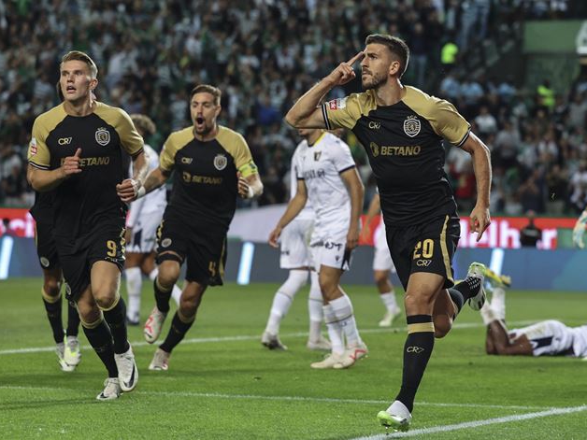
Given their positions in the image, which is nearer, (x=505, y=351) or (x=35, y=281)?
(x=505, y=351)

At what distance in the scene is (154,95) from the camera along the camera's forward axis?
215 feet

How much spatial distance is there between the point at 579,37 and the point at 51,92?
17059mm

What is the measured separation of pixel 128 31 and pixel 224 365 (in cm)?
4475

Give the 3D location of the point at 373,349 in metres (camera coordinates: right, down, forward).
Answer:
(0.86, 1.39, 28.60)

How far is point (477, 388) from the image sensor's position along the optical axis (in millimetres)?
22254

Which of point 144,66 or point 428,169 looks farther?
point 144,66

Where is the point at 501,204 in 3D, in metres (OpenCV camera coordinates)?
(4.47, -0.34, 57.31)

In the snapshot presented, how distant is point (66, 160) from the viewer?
18.6m

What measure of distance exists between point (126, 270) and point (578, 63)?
4164cm

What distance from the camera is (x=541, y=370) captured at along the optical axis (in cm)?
2517

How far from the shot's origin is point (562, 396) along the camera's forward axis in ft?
70.2

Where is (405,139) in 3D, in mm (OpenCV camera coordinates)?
(736, -530, 17557)

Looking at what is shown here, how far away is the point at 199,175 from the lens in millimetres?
23835

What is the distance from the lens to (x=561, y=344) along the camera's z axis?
90.1 ft

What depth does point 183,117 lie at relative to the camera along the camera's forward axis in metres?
63.9

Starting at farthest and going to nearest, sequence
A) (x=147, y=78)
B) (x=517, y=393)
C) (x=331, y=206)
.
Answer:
(x=147, y=78) > (x=331, y=206) > (x=517, y=393)

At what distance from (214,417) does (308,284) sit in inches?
1384

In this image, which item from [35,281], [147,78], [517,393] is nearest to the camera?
[517,393]

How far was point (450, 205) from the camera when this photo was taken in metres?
17.9

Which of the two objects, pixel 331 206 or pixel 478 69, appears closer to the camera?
pixel 331 206

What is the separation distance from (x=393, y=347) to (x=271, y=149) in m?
33.5

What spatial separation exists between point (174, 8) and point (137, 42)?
394 centimetres
